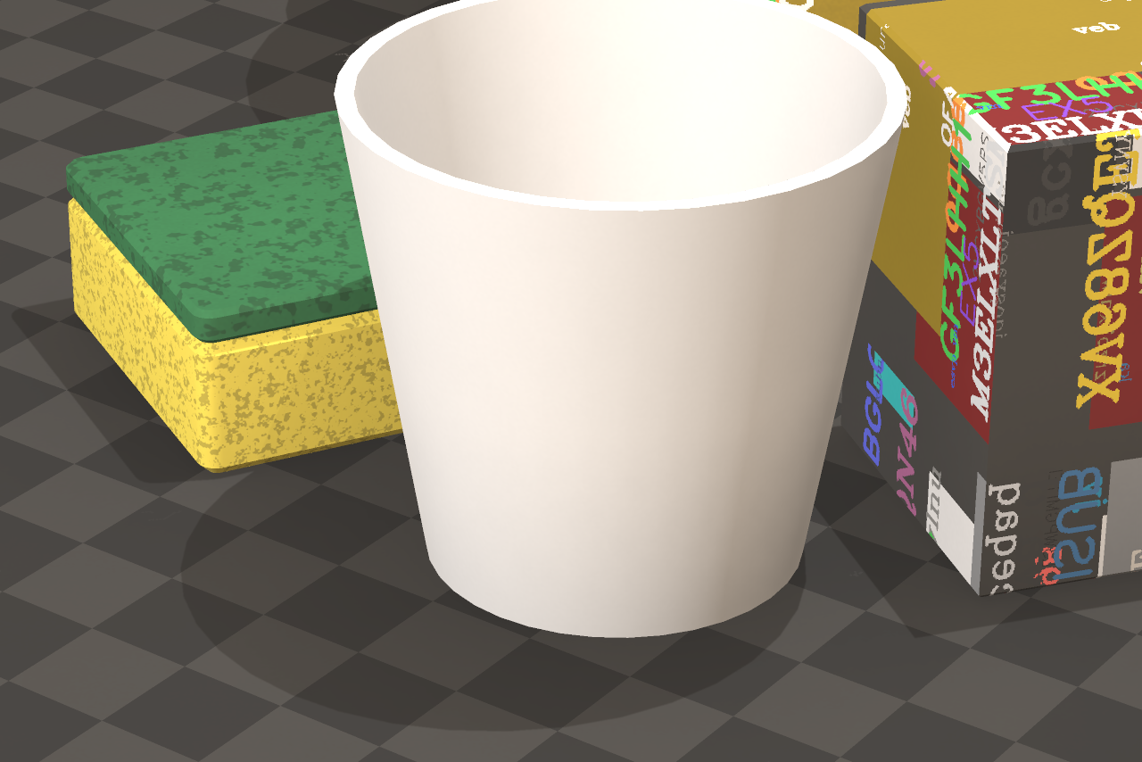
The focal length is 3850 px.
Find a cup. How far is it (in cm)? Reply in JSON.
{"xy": [618, 332], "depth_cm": 56.3}
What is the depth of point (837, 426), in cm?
66.1
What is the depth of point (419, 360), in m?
0.585
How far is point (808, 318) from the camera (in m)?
0.576
